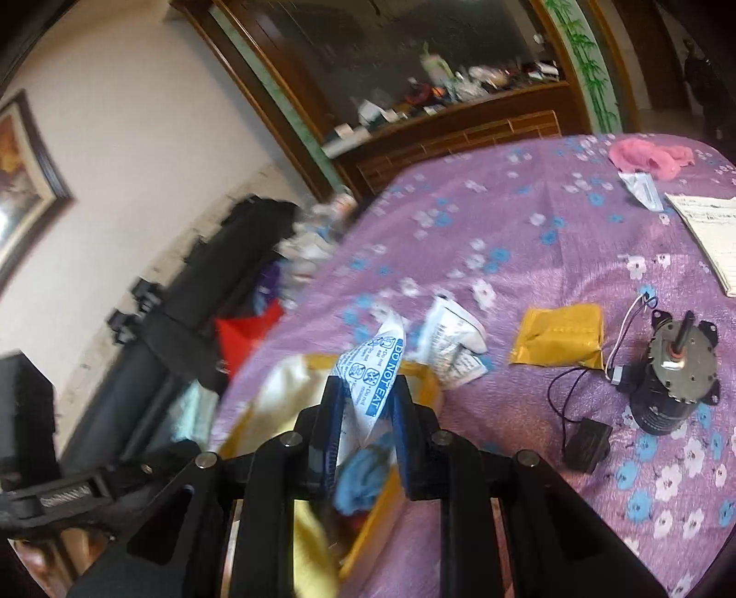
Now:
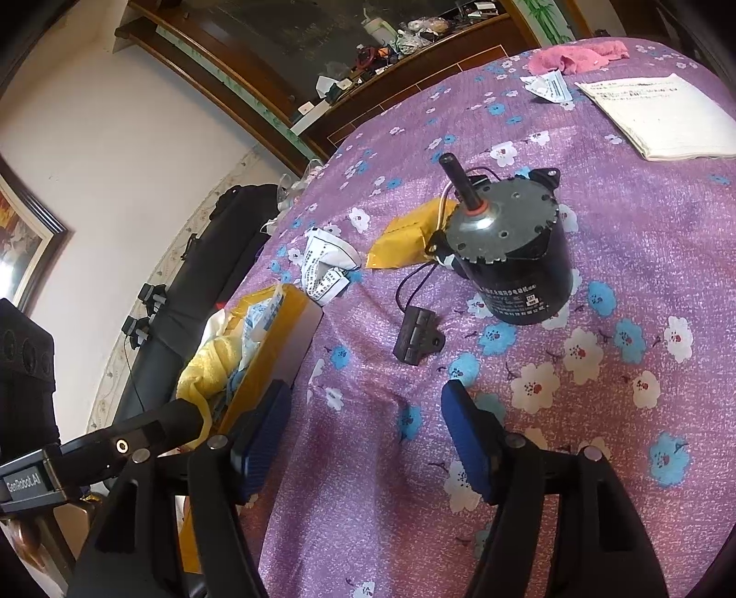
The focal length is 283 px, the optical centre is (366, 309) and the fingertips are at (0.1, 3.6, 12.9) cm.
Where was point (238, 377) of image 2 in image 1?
[368, 474]
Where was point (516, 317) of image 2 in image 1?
[660, 431]
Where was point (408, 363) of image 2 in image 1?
[578, 469]
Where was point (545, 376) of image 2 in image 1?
[674, 473]
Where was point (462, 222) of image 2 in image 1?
[665, 360]
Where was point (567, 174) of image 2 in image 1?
[678, 299]
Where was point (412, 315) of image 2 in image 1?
[596, 430]
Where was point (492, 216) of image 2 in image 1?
[684, 360]
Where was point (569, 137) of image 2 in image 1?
[683, 265]
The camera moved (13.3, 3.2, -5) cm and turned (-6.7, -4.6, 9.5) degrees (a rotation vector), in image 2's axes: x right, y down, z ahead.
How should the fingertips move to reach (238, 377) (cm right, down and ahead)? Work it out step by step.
In image 1: (368, 474)
Lens distortion: too large to triangulate
Depth ≈ 22.2 cm
Right of the camera ≈ -11.1 cm
Down from the camera ≈ 5.9 cm
From the fingertips = (right, down, depth) − fingertips = (-11.1, 5.9, 22.2) − (0.1, 3.6, 12.9) = (-11.2, 2.3, 9.3) cm
Is that point where the fingertips would close? no
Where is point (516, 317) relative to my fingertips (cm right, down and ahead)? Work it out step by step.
In image 1: (660, 431)
Lens distortion: too large to triangulate
Depth ≈ 13.0 cm
Right of the camera ≈ 7.6 cm
Down from the camera ≈ 0.4 cm
From the fingertips = (right, down, depth) − fingertips = (7.6, 0.4, 13.0) − (0.1, 3.6, 12.9) = (7.5, -3.2, 0.1) cm
Is that point where the fingertips would close? no
